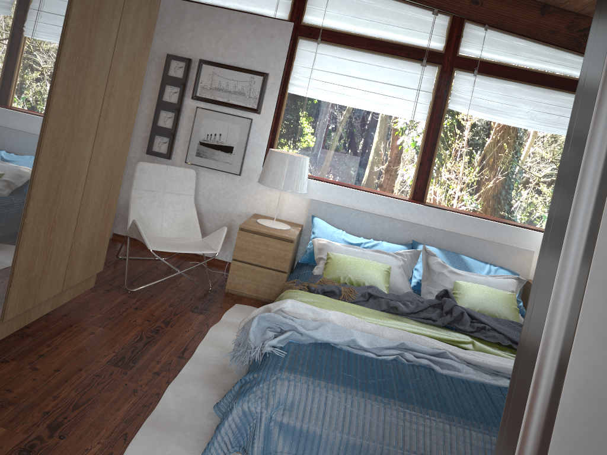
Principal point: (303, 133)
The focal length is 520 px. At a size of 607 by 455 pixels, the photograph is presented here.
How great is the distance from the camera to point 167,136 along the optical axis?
14.8 feet

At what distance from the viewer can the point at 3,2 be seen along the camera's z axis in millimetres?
1830

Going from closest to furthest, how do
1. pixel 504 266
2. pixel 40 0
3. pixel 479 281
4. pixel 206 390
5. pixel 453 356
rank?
pixel 40 0, pixel 206 390, pixel 453 356, pixel 479 281, pixel 504 266

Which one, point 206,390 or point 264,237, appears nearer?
point 206,390

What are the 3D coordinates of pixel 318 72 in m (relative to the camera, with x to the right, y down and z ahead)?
(0.13, -0.54, 4.53)

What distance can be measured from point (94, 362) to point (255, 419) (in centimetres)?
95

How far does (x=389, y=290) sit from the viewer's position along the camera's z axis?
364 cm

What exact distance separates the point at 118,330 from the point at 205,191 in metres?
1.74

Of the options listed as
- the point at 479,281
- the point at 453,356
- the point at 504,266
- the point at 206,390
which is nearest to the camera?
the point at 206,390

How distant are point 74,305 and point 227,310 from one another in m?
0.97

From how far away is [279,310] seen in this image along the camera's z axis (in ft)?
8.92

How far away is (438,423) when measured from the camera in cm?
207

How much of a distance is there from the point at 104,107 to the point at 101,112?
39mm

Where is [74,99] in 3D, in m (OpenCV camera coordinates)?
(-1.06, -0.16, 2.40)

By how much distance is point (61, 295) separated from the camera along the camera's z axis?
2745 millimetres

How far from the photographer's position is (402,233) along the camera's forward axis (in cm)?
431

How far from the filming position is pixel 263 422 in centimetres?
198

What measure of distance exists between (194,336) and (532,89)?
129 inches

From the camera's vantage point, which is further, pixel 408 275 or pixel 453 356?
pixel 408 275

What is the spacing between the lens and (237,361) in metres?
2.55

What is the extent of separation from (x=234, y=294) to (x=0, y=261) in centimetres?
198

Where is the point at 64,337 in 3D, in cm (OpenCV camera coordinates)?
(-123, 105, 268)
